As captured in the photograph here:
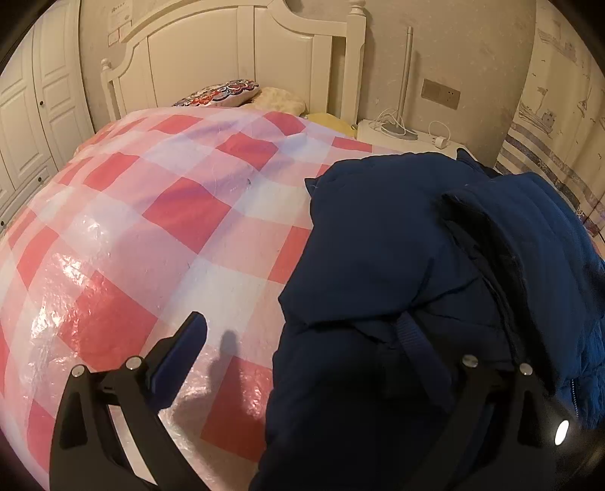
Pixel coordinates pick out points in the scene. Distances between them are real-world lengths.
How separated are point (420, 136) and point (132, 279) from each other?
95.1cm

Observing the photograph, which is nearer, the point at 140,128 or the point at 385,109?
the point at 140,128

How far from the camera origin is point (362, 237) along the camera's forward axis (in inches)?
4.62

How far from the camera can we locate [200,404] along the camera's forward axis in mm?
98

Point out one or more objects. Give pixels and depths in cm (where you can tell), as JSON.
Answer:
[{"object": "navy padded jacket", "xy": [397, 264], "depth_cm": 10.5}, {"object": "white headboard", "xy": [226, 48]}, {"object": "patterned cushion", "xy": [219, 92], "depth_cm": 57.6}]

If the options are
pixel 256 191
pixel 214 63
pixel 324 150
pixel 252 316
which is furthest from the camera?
pixel 214 63

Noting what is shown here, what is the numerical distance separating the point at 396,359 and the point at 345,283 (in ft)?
0.146

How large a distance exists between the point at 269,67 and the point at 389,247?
95.4cm

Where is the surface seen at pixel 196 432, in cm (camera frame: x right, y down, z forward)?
(-5.7, 9.9, 8.7)

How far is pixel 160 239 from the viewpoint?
0.144m

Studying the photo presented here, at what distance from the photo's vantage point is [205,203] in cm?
17.8

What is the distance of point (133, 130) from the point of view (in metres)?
0.211

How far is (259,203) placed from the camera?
0.199m

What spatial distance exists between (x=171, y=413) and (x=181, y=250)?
10.9cm

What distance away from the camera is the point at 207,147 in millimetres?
209

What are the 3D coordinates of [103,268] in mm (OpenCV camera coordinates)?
(-130, 12, 111)

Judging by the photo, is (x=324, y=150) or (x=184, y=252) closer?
(x=184, y=252)

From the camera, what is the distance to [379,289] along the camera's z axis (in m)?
0.104
